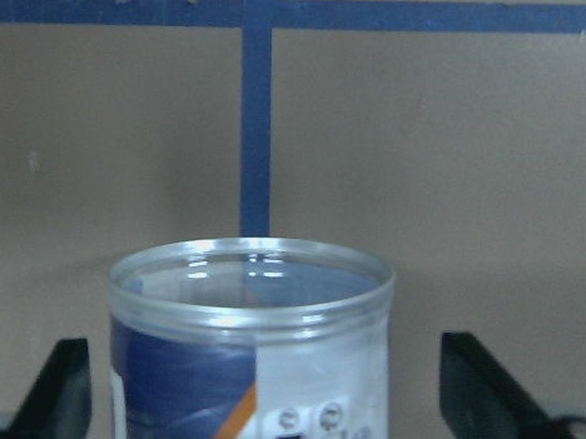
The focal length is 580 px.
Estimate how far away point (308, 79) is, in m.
0.194
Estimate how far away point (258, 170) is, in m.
0.194
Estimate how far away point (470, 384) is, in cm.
12.8
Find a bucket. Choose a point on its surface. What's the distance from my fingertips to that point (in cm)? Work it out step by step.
Where the fingertips would meet: pixel (261, 350), depth ≈ 16.0 cm
Bucket: pixel (253, 340), depth ≈ 12.3 cm
Ahead = object depth - fingertip depth = 12.3 - 16.0 = -3.7 cm
Right of the fingertips ≈ -0.4 cm
Down from the fingertips ≈ -1.5 cm
Total distance = sqrt(ahead^2 + right^2 + down^2) = sqrt((-3.7)^2 + (-0.4)^2 + (-1.5)^2) = 4.0 cm
